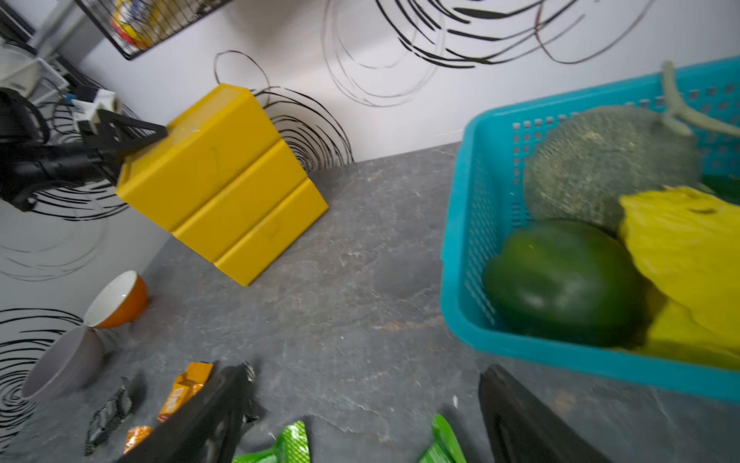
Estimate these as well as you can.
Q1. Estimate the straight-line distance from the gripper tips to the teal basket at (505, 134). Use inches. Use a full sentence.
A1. The separation between the fingertips and the teal basket measures 12.4 inches.

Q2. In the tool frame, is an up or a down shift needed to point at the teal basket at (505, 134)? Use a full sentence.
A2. To aim directly at the teal basket at (505, 134), the end effector must shift, in its own frame, up.

